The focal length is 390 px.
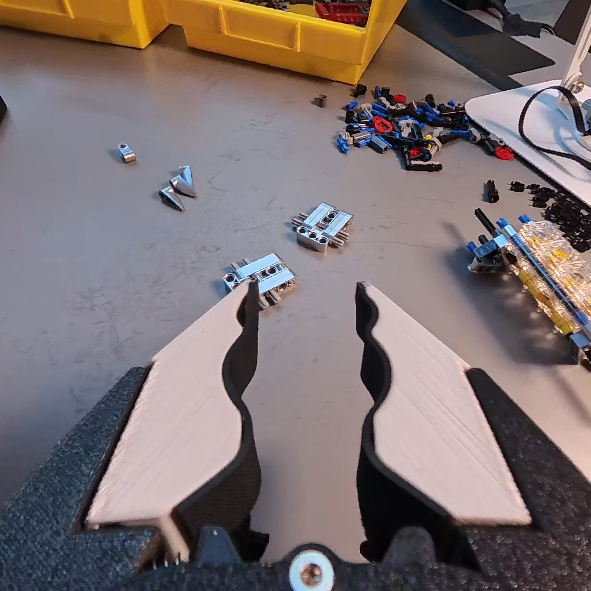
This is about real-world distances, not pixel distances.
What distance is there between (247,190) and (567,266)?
0.212 m

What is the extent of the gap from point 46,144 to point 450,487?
372mm

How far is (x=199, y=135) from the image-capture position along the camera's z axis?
0.341m

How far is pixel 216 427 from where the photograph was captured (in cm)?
7.7

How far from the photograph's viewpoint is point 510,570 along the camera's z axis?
51mm

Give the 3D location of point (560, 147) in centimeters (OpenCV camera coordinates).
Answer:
(23.2, -12.7, 34.2)

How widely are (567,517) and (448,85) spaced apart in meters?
0.453

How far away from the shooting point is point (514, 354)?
0.696ft

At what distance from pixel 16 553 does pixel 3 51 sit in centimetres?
51.8

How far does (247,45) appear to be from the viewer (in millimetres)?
405

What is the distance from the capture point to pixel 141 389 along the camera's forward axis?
8.8cm

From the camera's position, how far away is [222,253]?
0.838 feet

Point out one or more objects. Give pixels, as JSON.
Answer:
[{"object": "small grey connector block", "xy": [264, 274]}]

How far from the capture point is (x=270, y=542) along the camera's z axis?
15.2 cm

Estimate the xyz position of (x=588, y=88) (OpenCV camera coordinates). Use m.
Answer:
(0.313, -0.217, 0.419)
